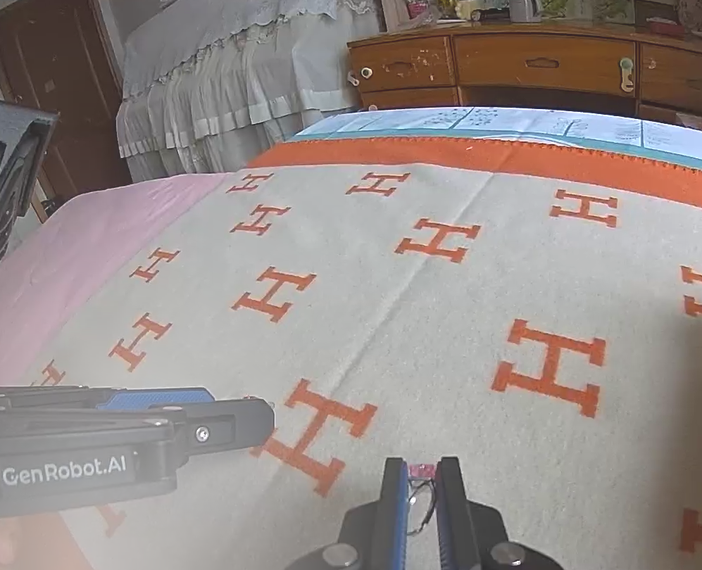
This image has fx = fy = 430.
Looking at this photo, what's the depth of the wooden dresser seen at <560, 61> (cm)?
89.6 centimeters
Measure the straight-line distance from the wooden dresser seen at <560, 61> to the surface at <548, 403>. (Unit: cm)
106.6 centimeters
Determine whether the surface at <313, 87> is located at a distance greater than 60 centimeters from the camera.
Yes
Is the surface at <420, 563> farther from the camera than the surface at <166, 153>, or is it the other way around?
The surface at <166, 153>
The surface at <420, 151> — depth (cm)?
40.4 centimeters
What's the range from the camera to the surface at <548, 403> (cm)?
15.3 centimeters
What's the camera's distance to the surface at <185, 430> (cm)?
12.4 centimeters
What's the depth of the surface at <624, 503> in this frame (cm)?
11.0 centimeters
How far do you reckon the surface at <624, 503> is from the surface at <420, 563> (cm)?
7.4 centimeters
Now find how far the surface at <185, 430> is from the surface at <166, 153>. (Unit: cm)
205.6 centimeters
